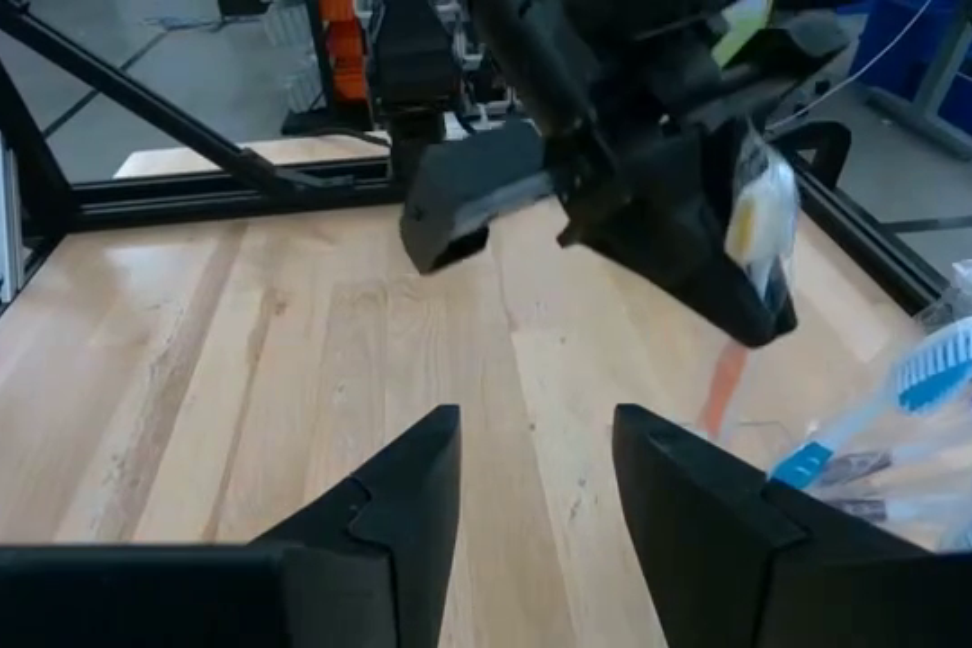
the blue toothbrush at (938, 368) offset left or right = 114 mm right.
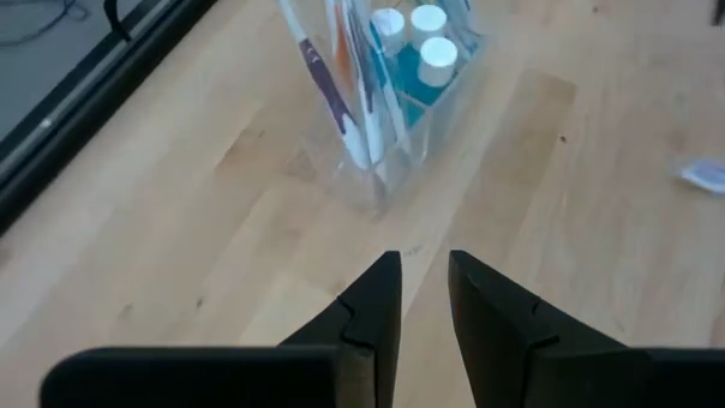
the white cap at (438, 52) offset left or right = 20 mm right.
